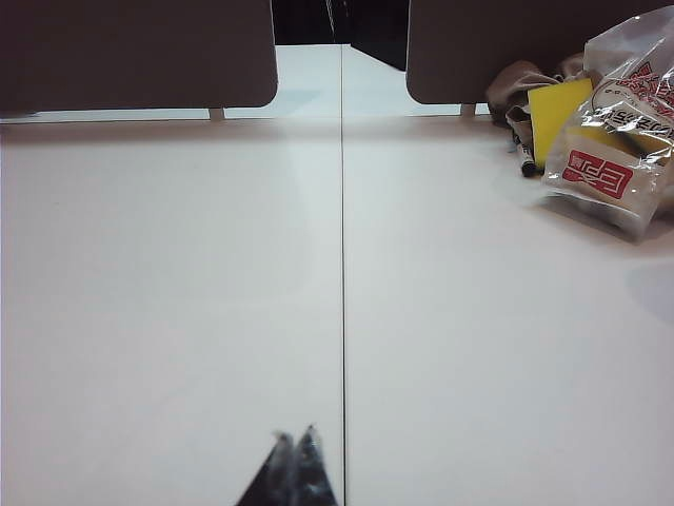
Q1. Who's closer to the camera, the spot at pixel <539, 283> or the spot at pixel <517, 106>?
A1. The spot at pixel <539, 283>, by the look of it.

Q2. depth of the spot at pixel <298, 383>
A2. I'd estimate 295 mm.

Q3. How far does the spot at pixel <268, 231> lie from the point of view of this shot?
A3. Depth: 458 mm.

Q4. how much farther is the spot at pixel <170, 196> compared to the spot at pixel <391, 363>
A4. 219 mm behind.

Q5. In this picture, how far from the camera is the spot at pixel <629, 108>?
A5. That's 453 mm.

